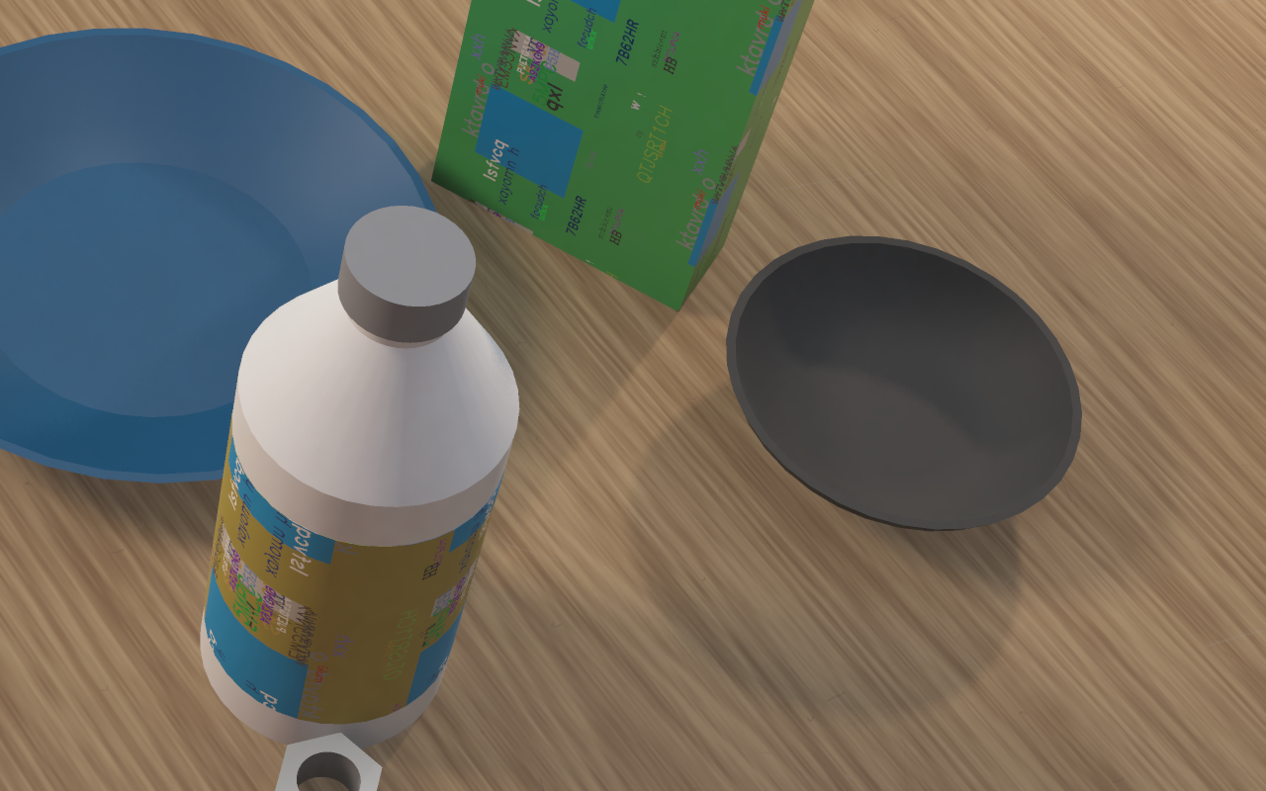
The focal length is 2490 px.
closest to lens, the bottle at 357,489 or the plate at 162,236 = The bottle
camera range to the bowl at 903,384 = 31 inches
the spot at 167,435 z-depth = 28 inches
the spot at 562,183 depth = 31 inches
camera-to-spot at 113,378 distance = 29 inches
